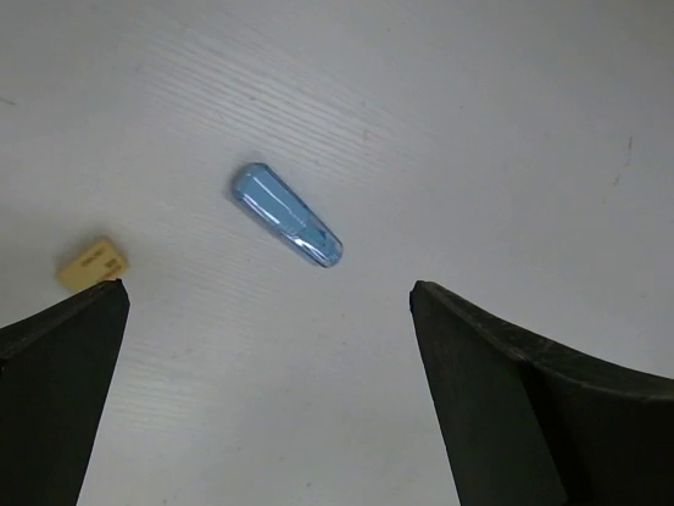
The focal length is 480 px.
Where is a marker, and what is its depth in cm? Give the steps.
Location: (287, 217)
Edges: (237, 172), (339, 258)
Size in the image = sqrt((339 - 237)**2 + (258 - 172)**2) = 133 px
Real size ~ 8.5 cm
Depth = focal length * real size / size in the image = 480 * 8.5 / 133 = 30.7 cm
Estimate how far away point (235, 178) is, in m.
0.283
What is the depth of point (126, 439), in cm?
29.1
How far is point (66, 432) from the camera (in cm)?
11.0
